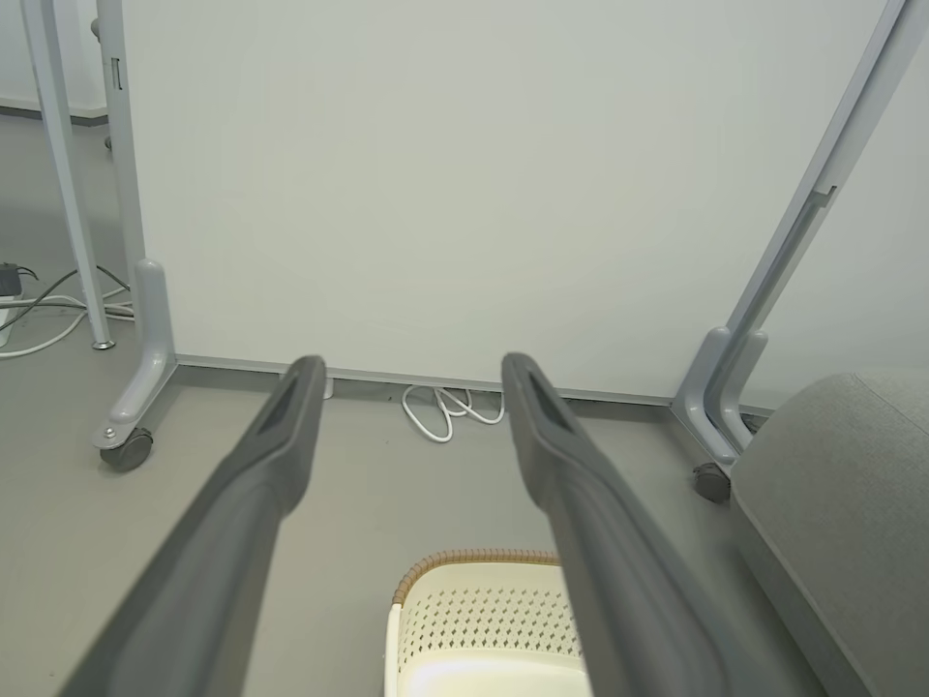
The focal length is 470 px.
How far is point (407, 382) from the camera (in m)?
0.844
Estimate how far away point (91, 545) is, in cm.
56.5
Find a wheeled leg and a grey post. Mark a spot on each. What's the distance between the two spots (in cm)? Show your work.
Wheeled leg: at (125, 441), depth ≈ 64.7 cm
Grey post: at (705, 403), depth ≈ 91.4 cm
Offset in the image plane ≈ 96.3 cm
Depth offset = 91.4 - 64.7 = 26.7 cm
Distance = √(offset in the image plane² + depth offset²) = √(96.3² + 26.7²) = 99.9 cm
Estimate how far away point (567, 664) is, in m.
0.513
